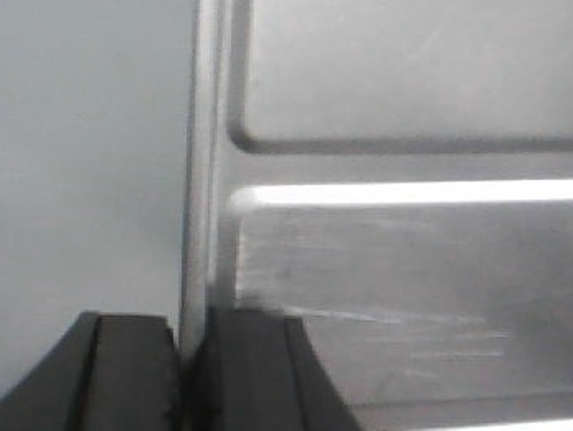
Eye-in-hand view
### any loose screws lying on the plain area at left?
no, it's bare

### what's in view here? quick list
dark gripper fingers, grey metal panel, plain grey-blue surface

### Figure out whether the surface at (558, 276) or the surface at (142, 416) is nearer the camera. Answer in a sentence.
Checking the surface at (142, 416) against the surface at (558, 276), the one with less depth is the surface at (142, 416).

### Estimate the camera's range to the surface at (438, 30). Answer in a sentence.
The estimated depth of the surface at (438, 30) from the camera is 13.7 centimetres.

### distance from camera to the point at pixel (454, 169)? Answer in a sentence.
Relative to the camera, the point at pixel (454, 169) sits at a depth of 14.2 centimetres.

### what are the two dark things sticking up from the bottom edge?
gripper fingers

